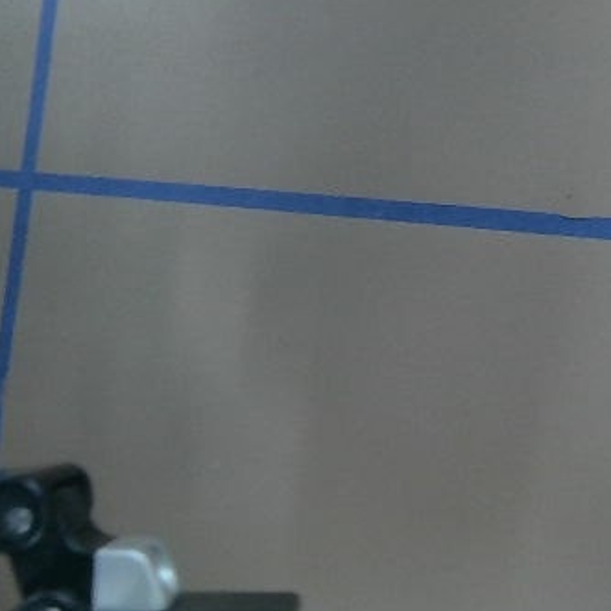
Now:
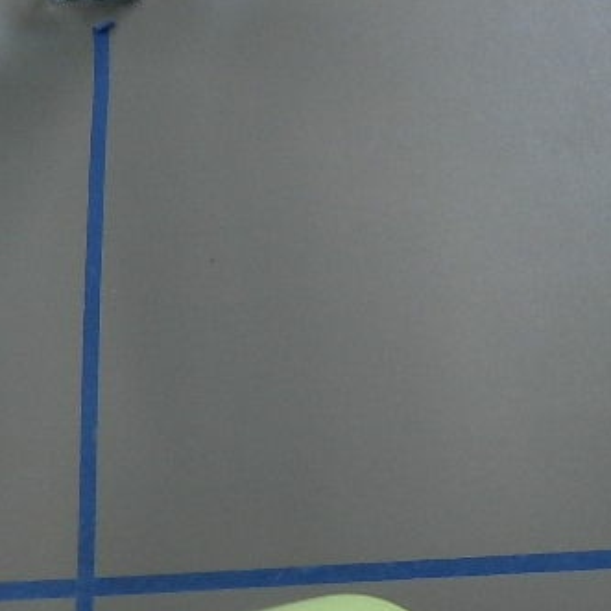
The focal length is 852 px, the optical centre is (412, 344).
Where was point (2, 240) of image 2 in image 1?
out of view
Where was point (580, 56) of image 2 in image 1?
out of view
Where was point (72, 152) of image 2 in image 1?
out of view
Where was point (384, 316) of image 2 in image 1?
out of view
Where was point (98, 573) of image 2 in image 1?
out of view
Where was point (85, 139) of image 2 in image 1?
out of view
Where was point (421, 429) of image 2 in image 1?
out of view
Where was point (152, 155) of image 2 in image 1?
out of view
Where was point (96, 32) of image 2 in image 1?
out of view
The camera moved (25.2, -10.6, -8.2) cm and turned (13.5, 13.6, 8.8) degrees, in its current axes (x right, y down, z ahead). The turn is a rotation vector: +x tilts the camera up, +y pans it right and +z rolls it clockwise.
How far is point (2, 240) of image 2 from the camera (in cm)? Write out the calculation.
Match in image 1: out of view, so can't triangulate
Estimated depth ≈ 52.7 cm
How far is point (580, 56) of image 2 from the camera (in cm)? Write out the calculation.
Match in image 1: out of view, so can't triangulate
Estimated depth ≈ 52.8 cm
